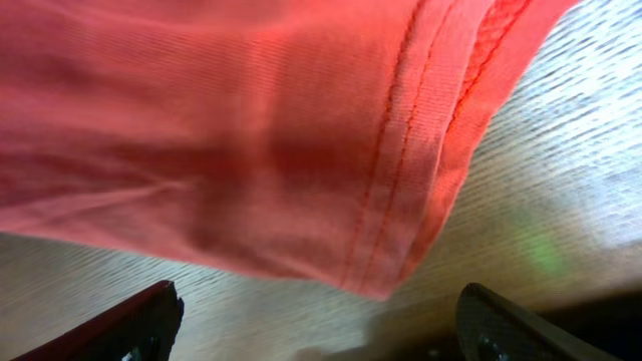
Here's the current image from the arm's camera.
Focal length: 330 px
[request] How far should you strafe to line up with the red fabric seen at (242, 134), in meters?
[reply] Left 0.020 m.
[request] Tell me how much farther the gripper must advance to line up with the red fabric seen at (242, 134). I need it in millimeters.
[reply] Approx. 13 mm.
